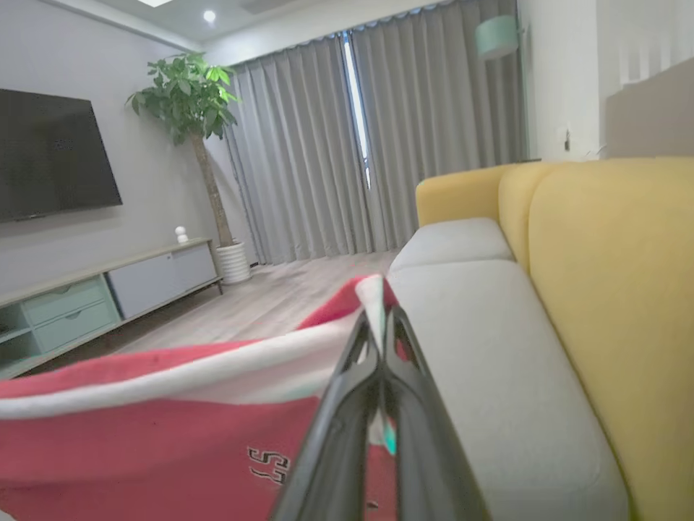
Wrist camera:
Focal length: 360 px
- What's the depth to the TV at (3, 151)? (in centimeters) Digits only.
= 207.2
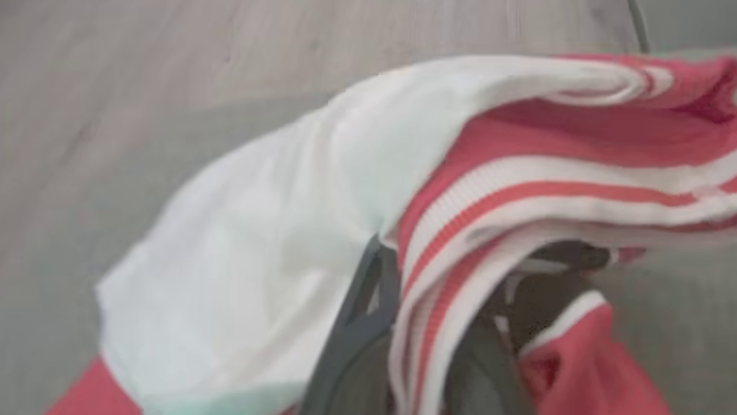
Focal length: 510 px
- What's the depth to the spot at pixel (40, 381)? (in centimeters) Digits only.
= 20.5
